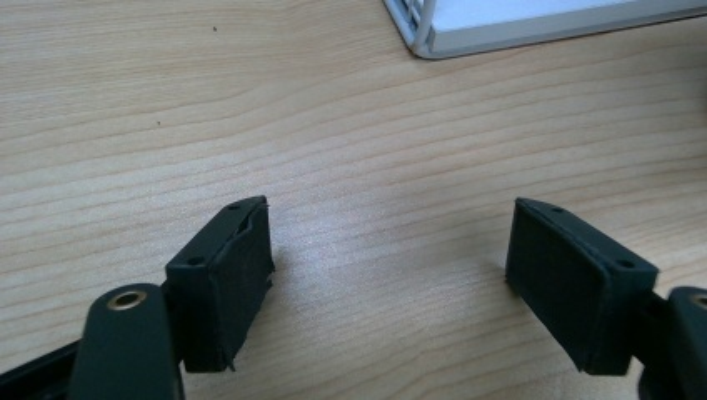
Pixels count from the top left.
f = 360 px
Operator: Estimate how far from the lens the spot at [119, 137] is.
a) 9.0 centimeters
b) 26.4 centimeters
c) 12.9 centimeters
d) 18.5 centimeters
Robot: c
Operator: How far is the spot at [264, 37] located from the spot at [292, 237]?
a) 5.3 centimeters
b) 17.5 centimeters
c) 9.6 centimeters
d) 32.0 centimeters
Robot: c
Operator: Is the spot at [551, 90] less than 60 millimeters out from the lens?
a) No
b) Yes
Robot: a
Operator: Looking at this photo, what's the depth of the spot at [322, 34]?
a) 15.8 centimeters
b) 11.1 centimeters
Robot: a
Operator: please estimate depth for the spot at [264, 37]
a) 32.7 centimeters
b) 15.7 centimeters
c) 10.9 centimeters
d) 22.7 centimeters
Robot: b
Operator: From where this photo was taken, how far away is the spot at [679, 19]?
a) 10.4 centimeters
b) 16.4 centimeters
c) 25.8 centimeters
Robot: b
